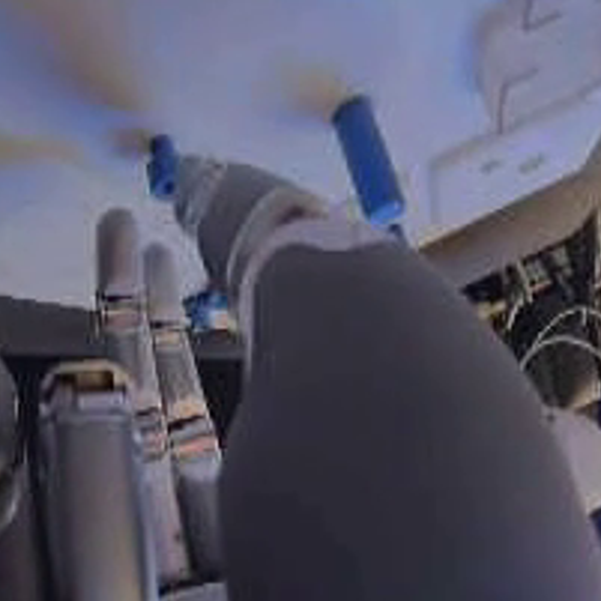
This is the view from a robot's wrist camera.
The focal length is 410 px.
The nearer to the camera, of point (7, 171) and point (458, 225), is point (7, 171).
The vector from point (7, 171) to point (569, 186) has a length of 0.490 m.
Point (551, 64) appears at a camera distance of 0.158 m.
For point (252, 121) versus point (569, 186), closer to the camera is point (252, 121).
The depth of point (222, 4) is 0.108 m.
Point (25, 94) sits 0.103 m from the camera.
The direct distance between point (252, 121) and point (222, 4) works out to 0.051 m.
